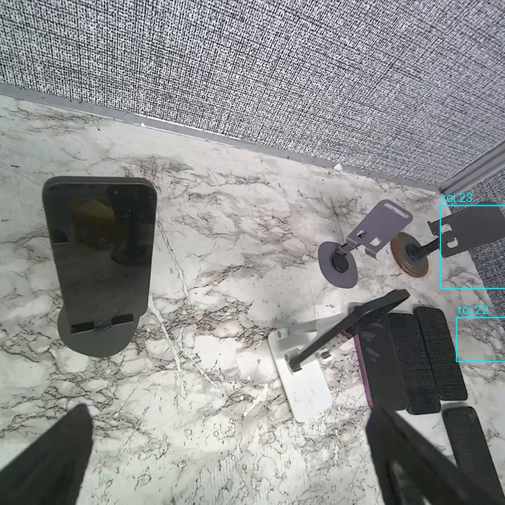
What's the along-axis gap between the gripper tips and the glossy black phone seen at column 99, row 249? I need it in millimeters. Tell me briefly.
135 mm from the fingertips.
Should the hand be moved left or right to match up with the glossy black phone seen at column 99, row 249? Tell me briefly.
Left, no doubt.
